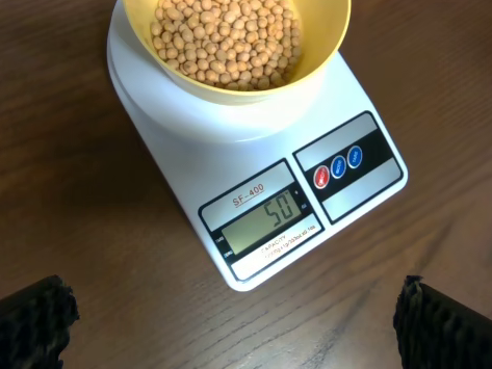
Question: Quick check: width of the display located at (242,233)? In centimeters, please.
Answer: 1.8 cm

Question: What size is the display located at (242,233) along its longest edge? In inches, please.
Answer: 2.0 in

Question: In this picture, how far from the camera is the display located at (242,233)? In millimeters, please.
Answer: 215 mm

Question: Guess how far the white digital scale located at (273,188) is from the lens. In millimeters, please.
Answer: 221 mm

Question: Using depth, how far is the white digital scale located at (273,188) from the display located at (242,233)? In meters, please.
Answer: 0.035 m

